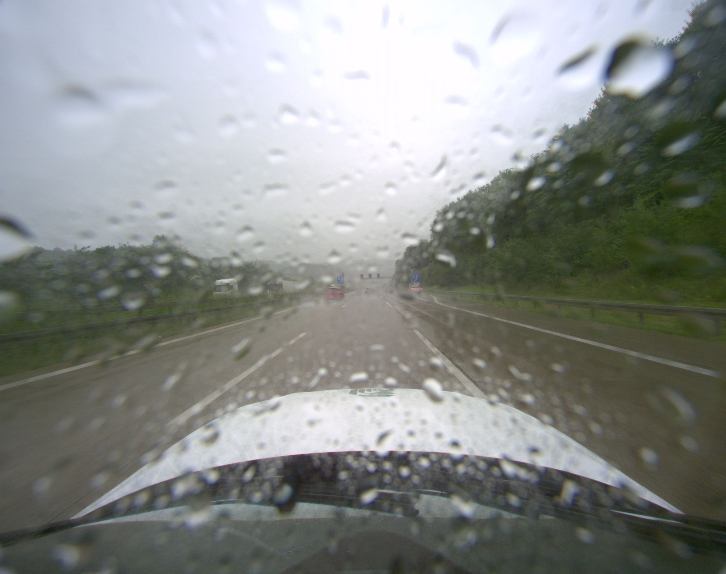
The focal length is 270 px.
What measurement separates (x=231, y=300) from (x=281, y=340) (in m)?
8.62

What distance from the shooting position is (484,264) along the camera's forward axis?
122 ft

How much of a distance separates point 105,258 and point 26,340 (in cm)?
3603

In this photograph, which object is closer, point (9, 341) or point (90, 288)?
point (9, 341)

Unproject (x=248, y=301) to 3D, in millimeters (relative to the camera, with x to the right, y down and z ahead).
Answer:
(-7368, 972, 16657)

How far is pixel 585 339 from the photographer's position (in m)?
7.20

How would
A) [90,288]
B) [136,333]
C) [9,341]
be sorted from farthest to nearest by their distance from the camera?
[90,288] → [136,333] → [9,341]

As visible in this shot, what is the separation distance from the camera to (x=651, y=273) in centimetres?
1522

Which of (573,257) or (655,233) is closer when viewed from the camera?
(655,233)

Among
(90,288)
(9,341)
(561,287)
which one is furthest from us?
(90,288)

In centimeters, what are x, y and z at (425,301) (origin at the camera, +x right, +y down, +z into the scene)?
(1620, 456, 7652)

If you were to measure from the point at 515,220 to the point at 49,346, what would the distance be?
40.9 metres

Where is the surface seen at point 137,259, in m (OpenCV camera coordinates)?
(-30.00, -3.39, 35.36)

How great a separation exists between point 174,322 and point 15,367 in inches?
191

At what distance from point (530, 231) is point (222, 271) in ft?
178

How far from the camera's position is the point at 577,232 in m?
21.5

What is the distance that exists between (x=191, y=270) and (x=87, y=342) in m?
47.4

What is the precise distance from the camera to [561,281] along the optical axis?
20.6 meters

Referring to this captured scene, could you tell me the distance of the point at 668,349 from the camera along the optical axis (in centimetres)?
590

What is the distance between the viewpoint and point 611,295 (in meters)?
16.3

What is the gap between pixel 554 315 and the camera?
12.6 metres

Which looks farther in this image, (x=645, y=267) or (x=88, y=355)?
(x=645, y=267)

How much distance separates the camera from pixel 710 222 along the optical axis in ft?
44.6
